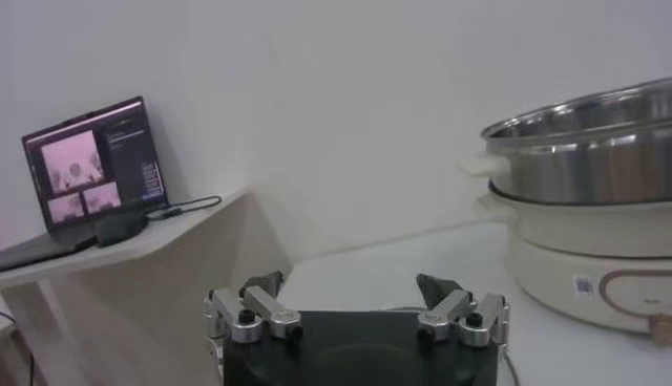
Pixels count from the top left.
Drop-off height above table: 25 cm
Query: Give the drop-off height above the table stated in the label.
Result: 25 cm
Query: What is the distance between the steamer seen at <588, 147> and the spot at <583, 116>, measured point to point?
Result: ~24.5 cm
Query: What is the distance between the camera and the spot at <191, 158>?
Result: ~80.6 cm
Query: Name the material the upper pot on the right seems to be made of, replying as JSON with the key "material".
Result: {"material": "metal"}
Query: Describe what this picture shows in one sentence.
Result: A robot gripper points toward a white table with a cream electric cooker topped by a shiny pot on the right, while an open laptop sits on a white surface to the left.
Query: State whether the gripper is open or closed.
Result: It is open.
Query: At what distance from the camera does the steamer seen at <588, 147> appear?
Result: ~31.9 cm
